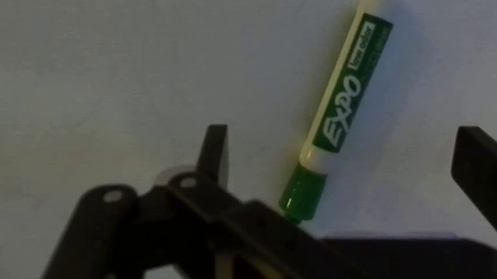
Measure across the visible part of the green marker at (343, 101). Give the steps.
Actual size ≈ 1.7 cm
Edge pixels: (323, 94), (357, 107)
Size in pixels = √((357 − 323)² + (107 − 94)²) = 36 px
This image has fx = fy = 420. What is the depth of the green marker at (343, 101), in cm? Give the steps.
Distance from the camera = focal length × actual size ÷ size in pixels = 420 × 1.7 ÷ 36 = 19.8 cm
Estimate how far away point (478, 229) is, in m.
0.220
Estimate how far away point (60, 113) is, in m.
0.213
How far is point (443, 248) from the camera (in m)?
0.092
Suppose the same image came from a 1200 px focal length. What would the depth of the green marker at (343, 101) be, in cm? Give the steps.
Distance from the camera = focal length × actual size ÷ size in pixels = 1200 × 1.7 ÷ 36 = 56.7 cm
